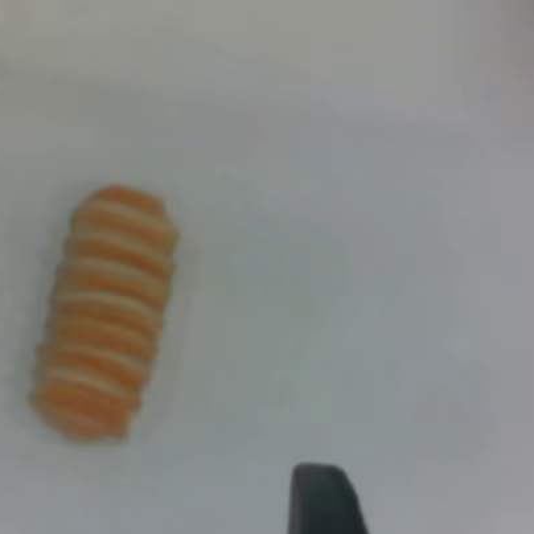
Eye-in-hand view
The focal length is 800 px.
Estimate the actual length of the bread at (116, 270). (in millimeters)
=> Approximately 143 millimeters.
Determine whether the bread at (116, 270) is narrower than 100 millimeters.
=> Yep.
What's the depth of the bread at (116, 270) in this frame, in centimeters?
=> Approximately 42.5 centimeters.
